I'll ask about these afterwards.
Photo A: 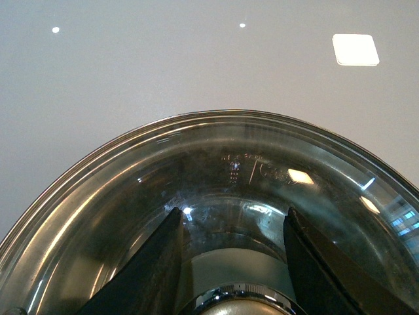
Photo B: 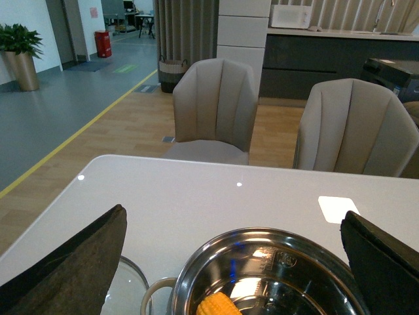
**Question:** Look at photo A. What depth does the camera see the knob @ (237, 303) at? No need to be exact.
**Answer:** Roughly 7 centimeters.

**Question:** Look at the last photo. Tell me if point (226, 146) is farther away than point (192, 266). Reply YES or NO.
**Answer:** YES.

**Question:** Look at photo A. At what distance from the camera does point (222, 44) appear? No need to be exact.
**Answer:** Roughly 39 centimeters.

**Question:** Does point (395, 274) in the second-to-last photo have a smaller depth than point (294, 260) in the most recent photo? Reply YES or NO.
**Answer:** YES.

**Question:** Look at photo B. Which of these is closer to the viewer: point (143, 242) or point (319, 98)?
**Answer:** Point (143, 242).

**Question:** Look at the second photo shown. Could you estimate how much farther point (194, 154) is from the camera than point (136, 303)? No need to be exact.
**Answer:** Roughly 102 centimeters.

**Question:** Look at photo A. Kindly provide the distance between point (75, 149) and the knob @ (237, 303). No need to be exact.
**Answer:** Roughly 29 centimeters.

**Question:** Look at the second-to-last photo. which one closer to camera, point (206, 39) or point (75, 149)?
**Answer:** Point (75, 149).

